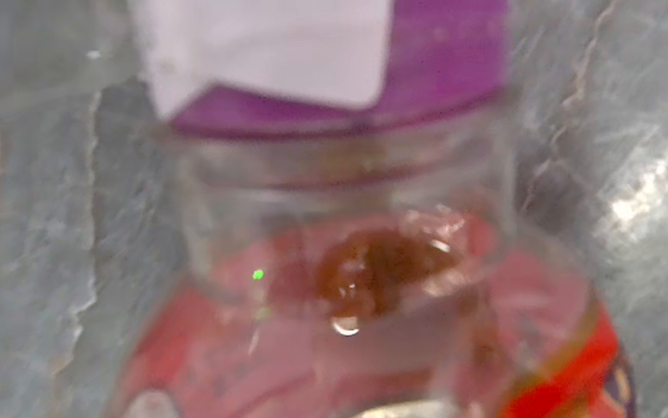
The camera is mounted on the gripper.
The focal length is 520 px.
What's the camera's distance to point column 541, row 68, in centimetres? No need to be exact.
It's about 8 cm away.
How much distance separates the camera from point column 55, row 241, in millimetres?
About 114 mm from the camera.
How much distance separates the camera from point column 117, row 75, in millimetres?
The camera is 99 mm from point column 117, row 75.
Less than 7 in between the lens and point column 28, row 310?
Yes.
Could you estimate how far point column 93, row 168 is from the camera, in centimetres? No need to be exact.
I'd estimate 11 cm.
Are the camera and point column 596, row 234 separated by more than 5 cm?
Yes.
